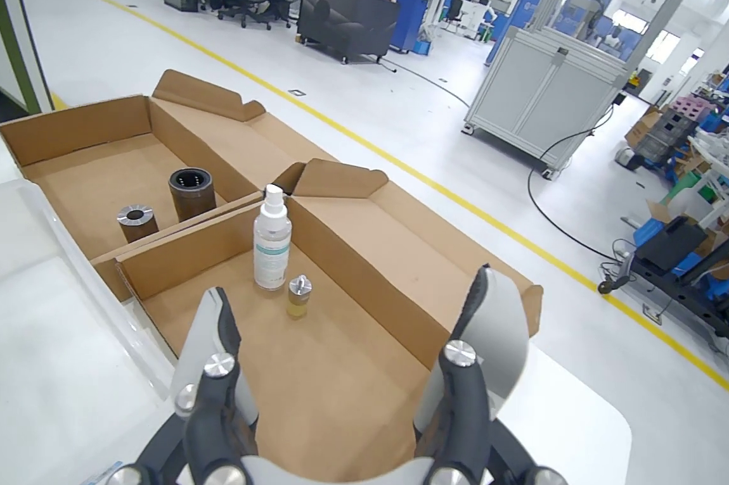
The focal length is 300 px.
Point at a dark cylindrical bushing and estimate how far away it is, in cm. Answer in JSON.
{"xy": [191, 186], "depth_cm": 39.5}
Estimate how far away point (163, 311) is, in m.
0.333
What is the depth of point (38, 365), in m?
0.275
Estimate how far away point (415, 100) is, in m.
2.958
